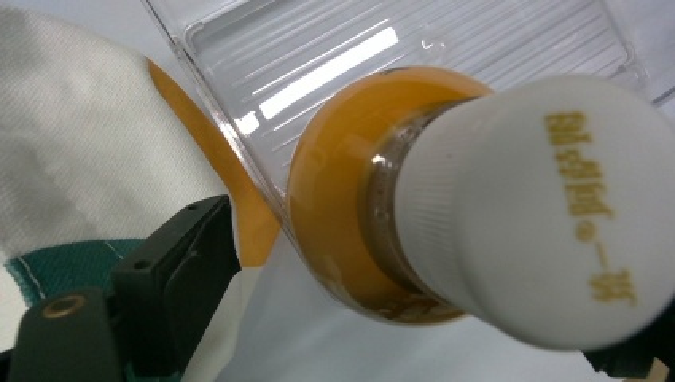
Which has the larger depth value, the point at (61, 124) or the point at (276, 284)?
the point at (276, 284)
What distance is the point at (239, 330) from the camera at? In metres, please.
about 0.198 m
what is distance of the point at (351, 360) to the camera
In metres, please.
about 0.209 m
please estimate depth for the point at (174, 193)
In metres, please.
about 0.112 m
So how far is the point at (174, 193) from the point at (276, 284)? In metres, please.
about 0.104 m
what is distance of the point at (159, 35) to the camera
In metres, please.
about 0.185 m
